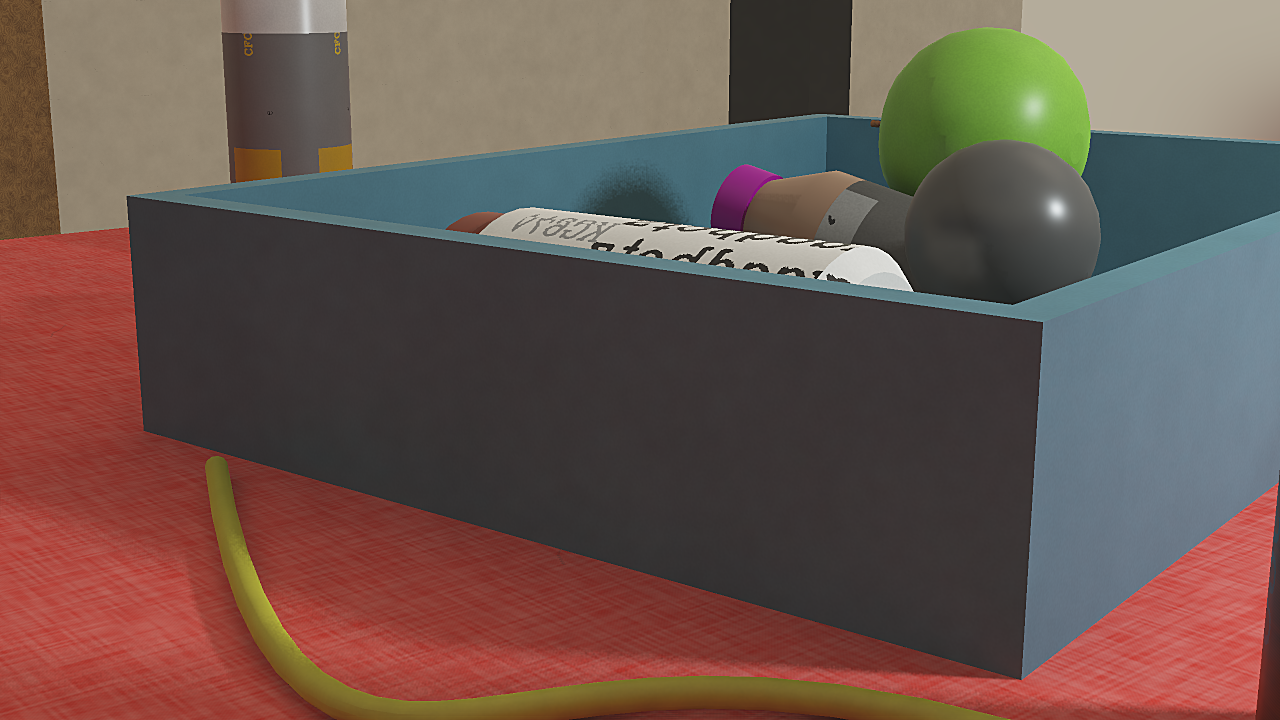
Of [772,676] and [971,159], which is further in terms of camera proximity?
[971,159]

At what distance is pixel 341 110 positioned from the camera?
2.558 feet

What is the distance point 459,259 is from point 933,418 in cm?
13.7

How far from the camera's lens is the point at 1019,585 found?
32.3 cm

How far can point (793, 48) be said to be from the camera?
3.167 meters

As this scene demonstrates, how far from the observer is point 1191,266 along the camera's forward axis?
1.220 feet

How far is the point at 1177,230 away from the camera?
683 mm

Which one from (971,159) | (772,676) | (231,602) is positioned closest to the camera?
(772,676)

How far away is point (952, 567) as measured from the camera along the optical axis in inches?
13.07

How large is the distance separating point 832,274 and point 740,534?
0.237 feet

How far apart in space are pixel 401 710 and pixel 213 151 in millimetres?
3860

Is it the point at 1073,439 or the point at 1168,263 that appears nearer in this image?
the point at 1073,439

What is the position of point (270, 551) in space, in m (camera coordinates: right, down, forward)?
(-0.093, 0.048, 0.400)

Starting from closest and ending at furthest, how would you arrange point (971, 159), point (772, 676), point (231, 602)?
1. point (772, 676)
2. point (231, 602)
3. point (971, 159)

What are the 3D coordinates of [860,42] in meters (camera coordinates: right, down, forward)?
(0.747, -1.076, 5.404)

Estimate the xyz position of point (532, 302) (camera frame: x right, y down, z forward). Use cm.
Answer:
(-2.6, -1.4, 39.2)

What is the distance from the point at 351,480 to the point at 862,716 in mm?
192

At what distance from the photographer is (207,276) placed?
47.2cm

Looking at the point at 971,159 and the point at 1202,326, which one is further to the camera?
the point at 971,159

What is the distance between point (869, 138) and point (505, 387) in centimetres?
40.7

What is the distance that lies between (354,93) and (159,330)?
382.2cm

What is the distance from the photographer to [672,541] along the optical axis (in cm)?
37.8

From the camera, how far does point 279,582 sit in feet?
1.245
